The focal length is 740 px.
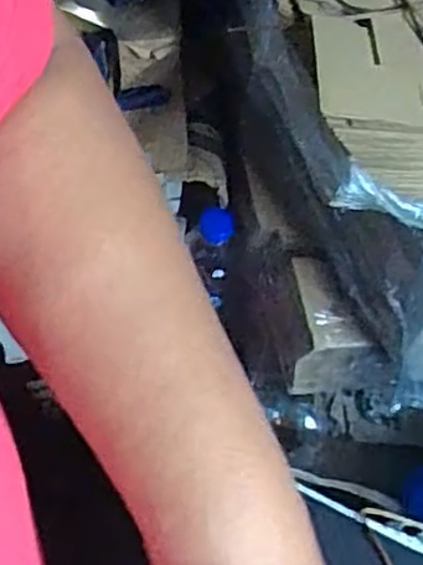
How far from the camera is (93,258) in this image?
24.4cm

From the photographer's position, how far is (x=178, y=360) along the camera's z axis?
24.6 centimetres

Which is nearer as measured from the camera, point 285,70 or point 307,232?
point 285,70

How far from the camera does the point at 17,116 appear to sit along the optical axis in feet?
0.792

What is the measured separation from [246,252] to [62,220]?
18.37 inches

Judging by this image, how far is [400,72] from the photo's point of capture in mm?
440

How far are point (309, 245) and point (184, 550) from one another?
1.461 ft

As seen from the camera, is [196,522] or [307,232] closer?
[196,522]

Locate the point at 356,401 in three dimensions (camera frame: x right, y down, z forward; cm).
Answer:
(14.9, 11.8, 82.1)

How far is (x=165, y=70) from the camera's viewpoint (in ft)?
1.868

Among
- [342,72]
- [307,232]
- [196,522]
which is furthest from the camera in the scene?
[307,232]

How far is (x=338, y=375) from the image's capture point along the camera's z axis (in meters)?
0.691

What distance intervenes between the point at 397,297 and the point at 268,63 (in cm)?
20.6

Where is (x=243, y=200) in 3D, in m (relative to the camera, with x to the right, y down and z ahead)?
(0.032, -0.083, 0.735)

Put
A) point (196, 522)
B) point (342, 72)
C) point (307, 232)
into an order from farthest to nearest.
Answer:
point (307, 232)
point (342, 72)
point (196, 522)

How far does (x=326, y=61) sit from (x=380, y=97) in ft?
0.140

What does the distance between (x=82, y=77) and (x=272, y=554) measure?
0.549ft

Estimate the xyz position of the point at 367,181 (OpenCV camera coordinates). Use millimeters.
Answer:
(89, -59, 429)

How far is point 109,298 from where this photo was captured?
0.802 feet

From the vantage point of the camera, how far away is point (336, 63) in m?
0.443

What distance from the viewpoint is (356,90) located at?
16.86 inches
